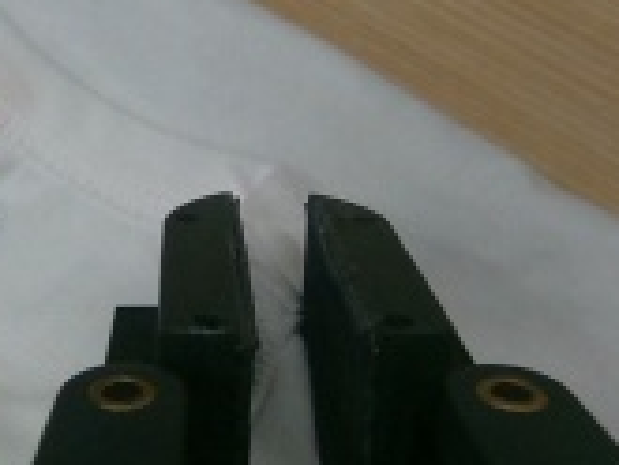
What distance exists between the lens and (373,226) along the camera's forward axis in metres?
0.099

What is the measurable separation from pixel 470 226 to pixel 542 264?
11 mm

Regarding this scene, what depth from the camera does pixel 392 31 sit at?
160 mm

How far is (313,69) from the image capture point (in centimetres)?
14.0

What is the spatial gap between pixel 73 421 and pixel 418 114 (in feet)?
0.287

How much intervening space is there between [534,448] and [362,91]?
82 millimetres

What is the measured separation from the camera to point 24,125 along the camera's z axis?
12.8cm

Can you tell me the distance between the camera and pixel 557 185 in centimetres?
13.7

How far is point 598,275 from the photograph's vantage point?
0.398ft

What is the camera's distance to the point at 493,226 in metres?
0.126

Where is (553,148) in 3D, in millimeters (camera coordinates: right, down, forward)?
(42, -15, 151)

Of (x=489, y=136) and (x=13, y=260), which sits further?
(x=489, y=136)

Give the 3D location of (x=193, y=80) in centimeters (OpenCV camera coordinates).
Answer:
(-2.0, -2.6, 13.8)

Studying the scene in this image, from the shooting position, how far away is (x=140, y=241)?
11.6 cm

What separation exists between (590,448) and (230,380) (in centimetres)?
3.2

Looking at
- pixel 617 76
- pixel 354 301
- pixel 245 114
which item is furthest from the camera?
pixel 617 76

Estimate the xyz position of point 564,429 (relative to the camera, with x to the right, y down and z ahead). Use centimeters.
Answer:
(2.1, 1.6, 7.2)

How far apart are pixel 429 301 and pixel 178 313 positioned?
0.083 feet

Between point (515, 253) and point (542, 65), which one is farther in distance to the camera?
point (542, 65)

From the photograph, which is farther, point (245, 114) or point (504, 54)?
point (504, 54)

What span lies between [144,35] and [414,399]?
0.091 metres

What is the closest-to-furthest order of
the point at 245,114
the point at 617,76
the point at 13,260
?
the point at 13,260 < the point at 245,114 < the point at 617,76

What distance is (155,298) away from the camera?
10.9 centimetres
